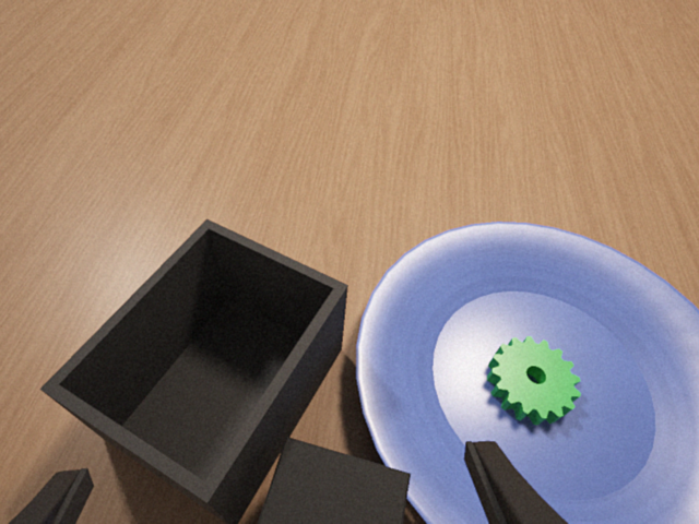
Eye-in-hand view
In terms of distance to the camera, which is greater: pixel (x=25, y=91) or the bin at (x=209, y=366)? Return JSON.
Answer:
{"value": "pixel (x=25, y=91)"}
Seen from the camera, which is farther off, pixel (x=170, y=301) or the plate at (x=630, y=355)? Return JSON.
Answer:
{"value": "plate at (x=630, y=355)"}
Tell me the distance from the viewpoint to the gear at (x=546, y=373). Answer in inches. Return JSON.
Answer:
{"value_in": 10.8}
